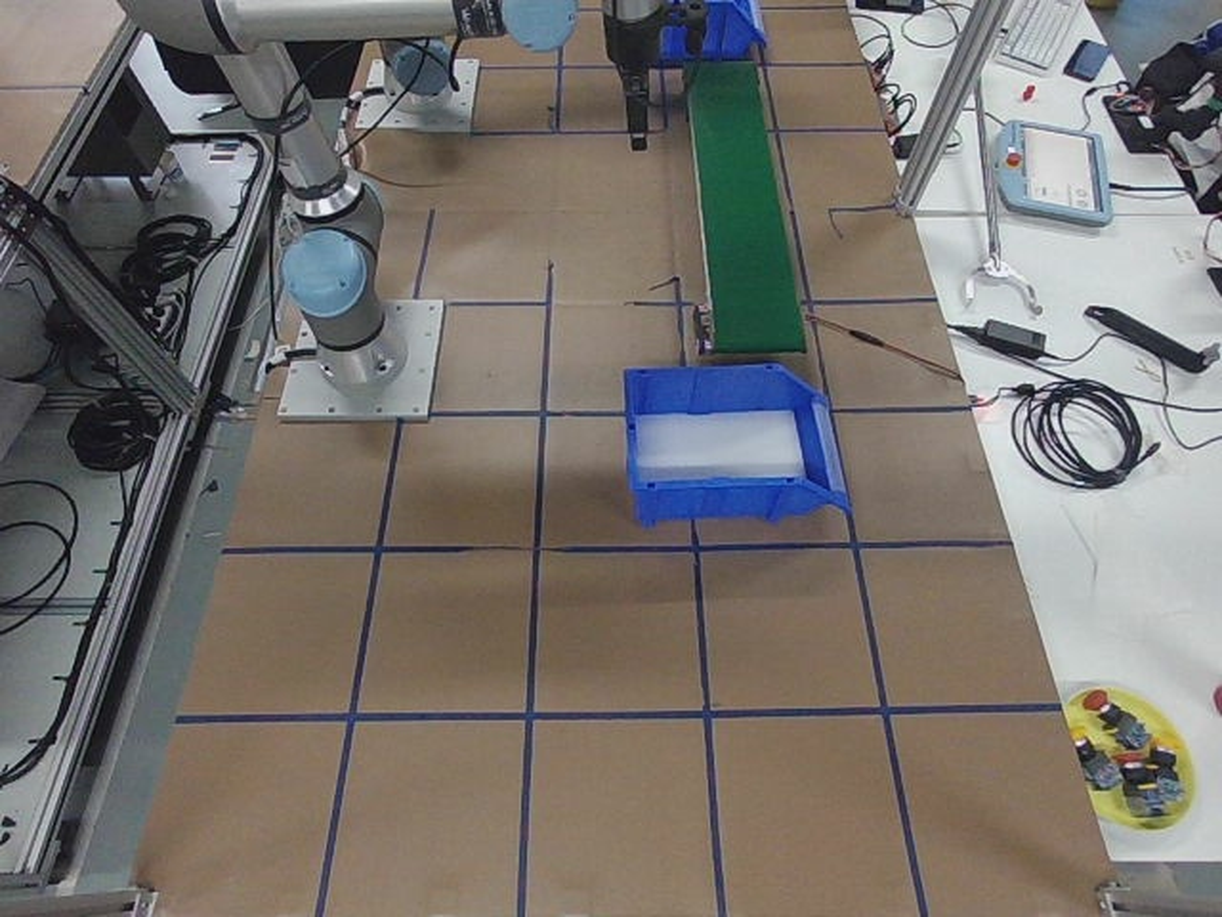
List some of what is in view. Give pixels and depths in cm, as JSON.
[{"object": "teach pendant tablet", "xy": [1056, 172], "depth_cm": 152.6}, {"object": "black power adapter", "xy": [1026, 341], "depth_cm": 131.2}, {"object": "black flat tool", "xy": [1169, 348], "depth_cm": 131.9}, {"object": "coiled black cable", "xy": [1083, 434], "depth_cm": 123.7}, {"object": "red black wire pair", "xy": [862, 337], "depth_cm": 125.4}, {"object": "yellow plate of buttons", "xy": [1138, 767], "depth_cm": 94.9}]
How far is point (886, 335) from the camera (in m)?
1.257
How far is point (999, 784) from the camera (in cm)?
89.6
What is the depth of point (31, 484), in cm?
185.8
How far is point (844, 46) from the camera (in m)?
1.695
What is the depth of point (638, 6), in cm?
83.7
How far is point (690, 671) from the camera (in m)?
0.970
